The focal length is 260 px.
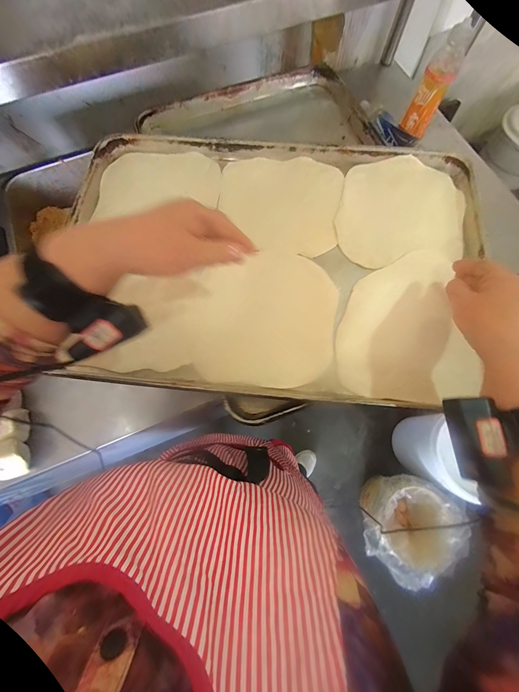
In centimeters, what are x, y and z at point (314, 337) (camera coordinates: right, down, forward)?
(7.4, -1.1, 34.6)

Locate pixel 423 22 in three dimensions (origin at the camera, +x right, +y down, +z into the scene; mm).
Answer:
(516, -1017, 806)

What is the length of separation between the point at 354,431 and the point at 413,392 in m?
1.019

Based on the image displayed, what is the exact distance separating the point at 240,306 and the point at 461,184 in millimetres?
408

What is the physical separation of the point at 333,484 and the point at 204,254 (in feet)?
4.106

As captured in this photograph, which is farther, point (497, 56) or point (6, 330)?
point (497, 56)

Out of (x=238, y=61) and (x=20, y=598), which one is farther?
(x=238, y=61)

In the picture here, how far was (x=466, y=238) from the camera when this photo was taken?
1.229 ft

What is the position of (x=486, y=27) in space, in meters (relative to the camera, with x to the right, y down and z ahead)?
(0.801, -1.125, 0.903)

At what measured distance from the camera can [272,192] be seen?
398mm

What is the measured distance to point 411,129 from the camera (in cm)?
67.0

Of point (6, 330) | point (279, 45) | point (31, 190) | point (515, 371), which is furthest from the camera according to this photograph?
point (279, 45)

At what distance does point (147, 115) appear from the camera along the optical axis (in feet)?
1.581

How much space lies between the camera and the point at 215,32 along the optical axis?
1.438 ft

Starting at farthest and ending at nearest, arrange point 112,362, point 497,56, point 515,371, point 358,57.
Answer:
point 497,56 > point 358,57 > point 112,362 > point 515,371

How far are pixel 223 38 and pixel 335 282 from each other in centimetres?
49.3

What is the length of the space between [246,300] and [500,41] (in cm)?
152.6

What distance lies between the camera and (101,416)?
52.5 cm

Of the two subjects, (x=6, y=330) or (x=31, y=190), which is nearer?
(x=6, y=330)

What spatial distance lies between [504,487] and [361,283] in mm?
262

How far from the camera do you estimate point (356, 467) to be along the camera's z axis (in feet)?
3.956

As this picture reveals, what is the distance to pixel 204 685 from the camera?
13.2 cm

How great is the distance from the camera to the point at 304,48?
0.740 meters
